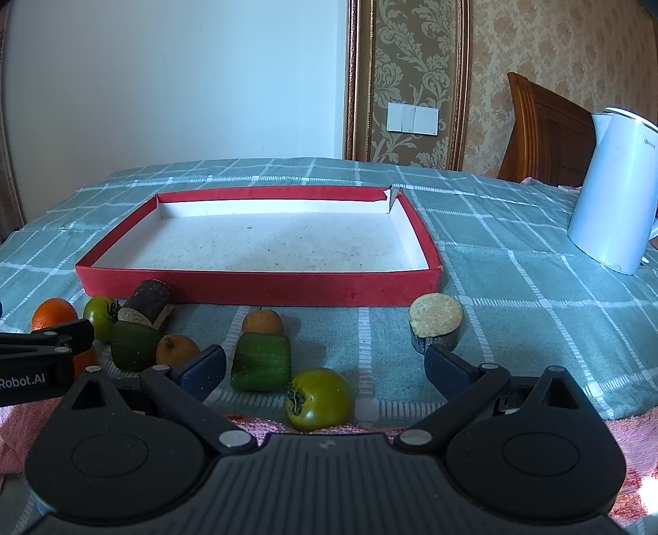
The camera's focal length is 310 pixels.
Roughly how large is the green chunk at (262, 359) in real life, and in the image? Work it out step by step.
True span ≈ 3.2 cm
Endpoints: (260, 391), (264, 333)
Span in pixels = √((264 - 260)² + (391 - 333)²) = 58 px
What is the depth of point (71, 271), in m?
0.258
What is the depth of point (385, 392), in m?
0.166
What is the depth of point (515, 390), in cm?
7.4
